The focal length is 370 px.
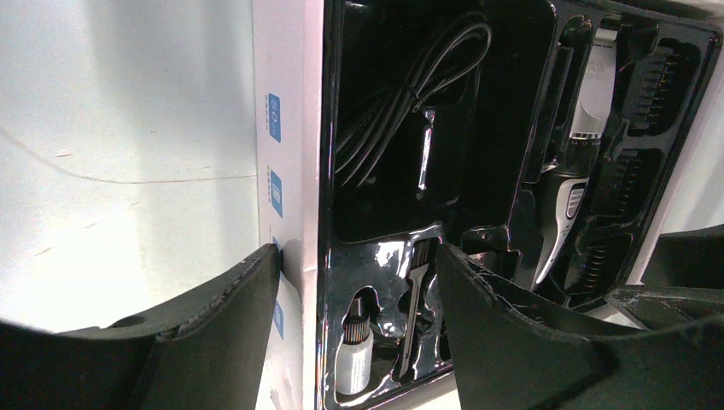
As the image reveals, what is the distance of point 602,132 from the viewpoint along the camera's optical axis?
8.06 inches

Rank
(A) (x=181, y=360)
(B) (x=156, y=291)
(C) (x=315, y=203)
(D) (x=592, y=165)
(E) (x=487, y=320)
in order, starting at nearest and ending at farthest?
(A) (x=181, y=360)
(E) (x=487, y=320)
(C) (x=315, y=203)
(B) (x=156, y=291)
(D) (x=592, y=165)

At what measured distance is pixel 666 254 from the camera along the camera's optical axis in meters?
0.28

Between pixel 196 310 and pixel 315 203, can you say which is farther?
pixel 315 203

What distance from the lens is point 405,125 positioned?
0.15 metres

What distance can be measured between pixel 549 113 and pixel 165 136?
0.553 ft

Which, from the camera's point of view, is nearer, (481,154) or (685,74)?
(481,154)

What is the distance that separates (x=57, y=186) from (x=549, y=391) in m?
0.17

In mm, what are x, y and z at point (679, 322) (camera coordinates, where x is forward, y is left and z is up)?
(216, -187, -69)

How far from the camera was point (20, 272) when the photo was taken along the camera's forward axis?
0.14 metres

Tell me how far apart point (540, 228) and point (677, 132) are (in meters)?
0.12

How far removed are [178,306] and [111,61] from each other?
97mm

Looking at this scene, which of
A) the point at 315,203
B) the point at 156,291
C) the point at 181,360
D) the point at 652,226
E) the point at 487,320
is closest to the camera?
the point at 181,360

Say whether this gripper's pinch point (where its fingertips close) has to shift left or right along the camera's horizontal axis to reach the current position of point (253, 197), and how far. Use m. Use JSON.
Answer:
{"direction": "left", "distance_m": 0.050}

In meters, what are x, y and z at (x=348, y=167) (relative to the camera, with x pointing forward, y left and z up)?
(0.142, 0.006, 0.014)

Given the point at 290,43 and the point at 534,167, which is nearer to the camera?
the point at 290,43

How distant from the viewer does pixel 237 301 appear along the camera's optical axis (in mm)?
92

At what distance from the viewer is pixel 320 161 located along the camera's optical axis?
0.11 m

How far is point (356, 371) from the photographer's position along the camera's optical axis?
0.16m

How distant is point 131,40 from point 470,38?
12.5 cm

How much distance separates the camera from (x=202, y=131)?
150 millimetres

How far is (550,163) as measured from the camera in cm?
20.1

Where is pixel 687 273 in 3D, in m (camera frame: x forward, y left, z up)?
(0.274, -0.243, -0.051)

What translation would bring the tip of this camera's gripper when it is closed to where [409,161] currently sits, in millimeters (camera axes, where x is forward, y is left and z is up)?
(11, -21, 38)

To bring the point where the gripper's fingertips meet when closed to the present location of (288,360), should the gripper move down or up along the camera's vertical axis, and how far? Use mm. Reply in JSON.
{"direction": "down", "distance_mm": 47}

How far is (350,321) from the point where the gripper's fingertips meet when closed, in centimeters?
2.9

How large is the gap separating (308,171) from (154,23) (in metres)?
0.08
